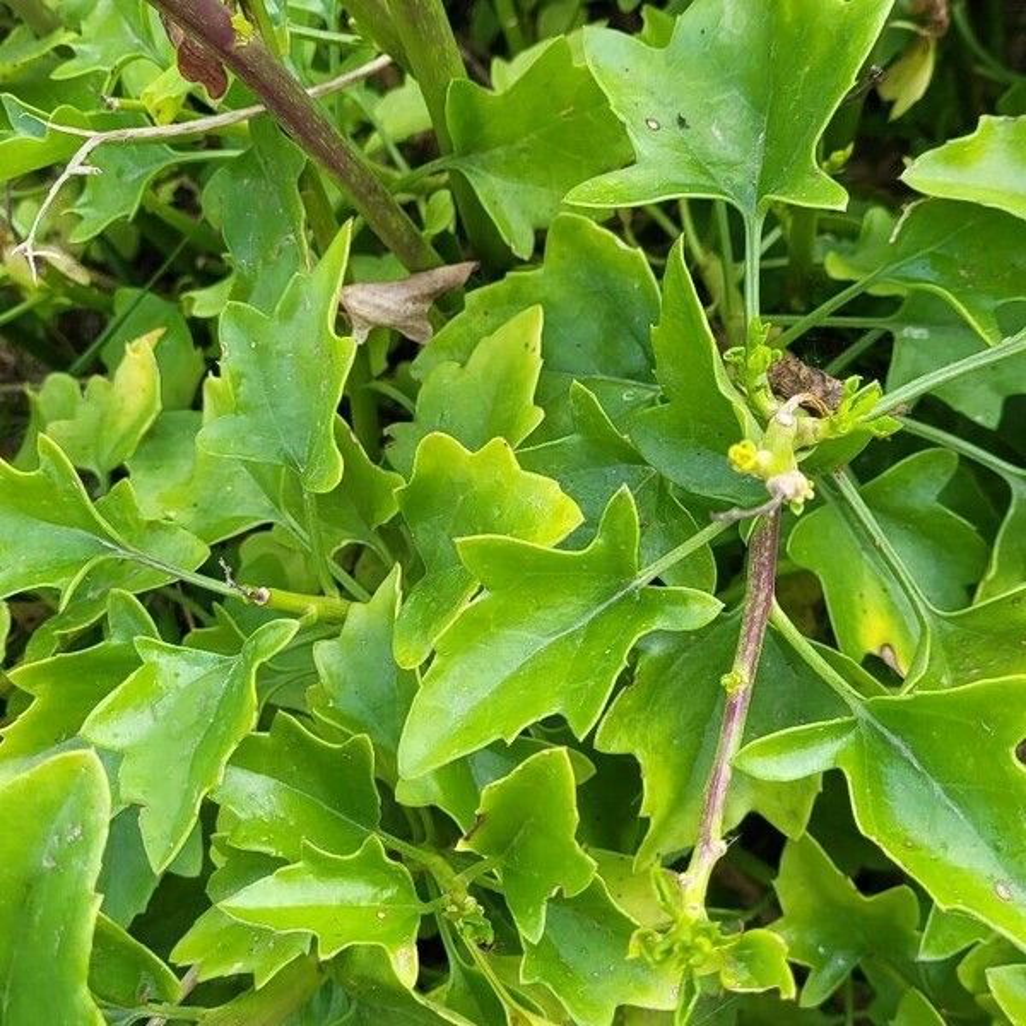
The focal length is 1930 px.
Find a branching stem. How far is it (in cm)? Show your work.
Pixel: (732, 712)
Edges: (691, 913), (777, 510)
Span in the image = sqrt((777 - 691)^2 + (913 - 510)^2) = 412 px
Real span ≈ 7.9 cm
Distance from the camera = focal length * real span / span in the image = 1930 * 7.9 / 412 = 37.0 cm
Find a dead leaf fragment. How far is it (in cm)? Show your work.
Pixel: (402, 301)
Edges: (349, 318), (476, 265)
Span in the image = sqrt((476 - 349)^2 + (318 - 265)^2) = 138 px
Real span ≈ 3.4 cm
Distance from the camera = focal length * real span / span in the image = 1930 * 3.4 / 138 = 47.6 cm
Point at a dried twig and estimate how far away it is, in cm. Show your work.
Pixel: (158, 135)
Edges: (14, 248), (387, 57)
Span in the image = sqrt((387 - 14)^2 + (248 - 57)^2) = 419 px
Real span ≈ 9.0 cm
Distance from the camera = focal length * real span / span in the image = 1930 * 9.0 / 419 = 41.5 cm
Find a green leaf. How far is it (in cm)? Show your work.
Pixel: (539, 640)
Edges: (399, 753), (635, 565)
Span in the image = sqrt((635 - 399)^2 + (753 - 565)^2) = 302 px
Real span ≈ 5.8 cm
Distance from the camera = focal length * real span / span in the image = 1930 * 5.8 / 302 = 37.1 cm
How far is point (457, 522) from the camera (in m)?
0.40
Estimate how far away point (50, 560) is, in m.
0.42
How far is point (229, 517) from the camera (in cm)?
44.7
